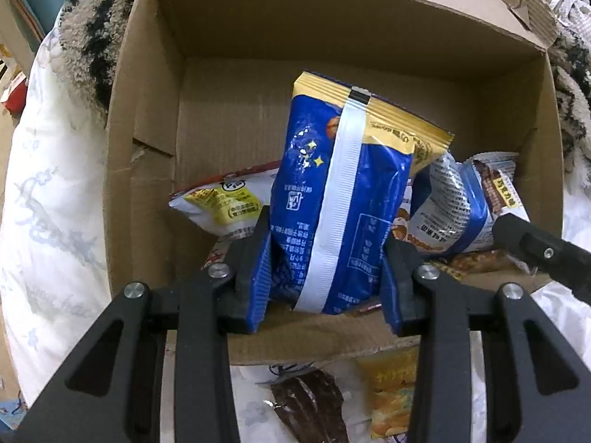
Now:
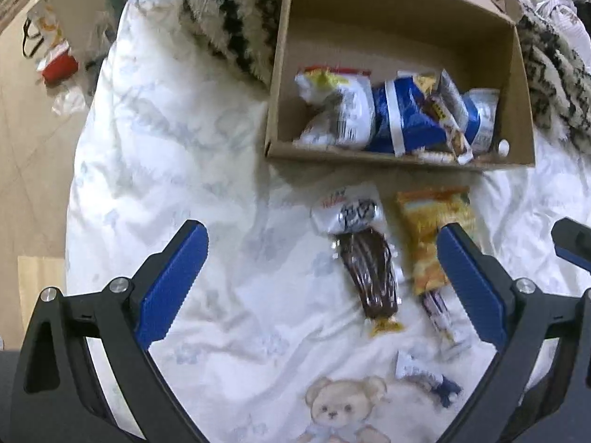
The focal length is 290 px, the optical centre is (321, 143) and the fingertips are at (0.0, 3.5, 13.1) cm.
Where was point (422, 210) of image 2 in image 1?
[384, 360]
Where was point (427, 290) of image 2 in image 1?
[387, 434]
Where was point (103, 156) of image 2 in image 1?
[14, 265]
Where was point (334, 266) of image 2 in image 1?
[268, 415]
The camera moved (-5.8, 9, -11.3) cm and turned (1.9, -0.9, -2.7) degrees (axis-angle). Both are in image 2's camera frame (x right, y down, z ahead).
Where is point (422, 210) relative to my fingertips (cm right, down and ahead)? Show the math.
In image 1: (384, 360)
Lens distortion: too large to triangulate
Estimated depth ≈ 26.1 cm
Right of the camera ≈ 9.6 cm
Down from the camera ≈ 6.4 cm
From the fingertips = (right, down, depth) - fingertips = (9.6, 6.4, 26.1) - (0.0, 3.5, 13.1) = (9.6, 2.9, 13.0) cm
If I closed now, would that point be between the fingertips? no
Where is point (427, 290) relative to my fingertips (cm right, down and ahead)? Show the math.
In image 1: (387, 434)
Lens distortion: too large to triangulate
Estimated depth ≈ 23.4 cm
Right of the camera ≈ 9.9 cm
Down from the camera ≈ 13.8 cm
From the fingertips = (right, down, depth) - fingertips = (9.9, 13.8, 23.4) - (0.0, 3.5, 13.1) = (9.9, 10.3, 10.3) cm
If I closed now, would that point be between the fingertips? no
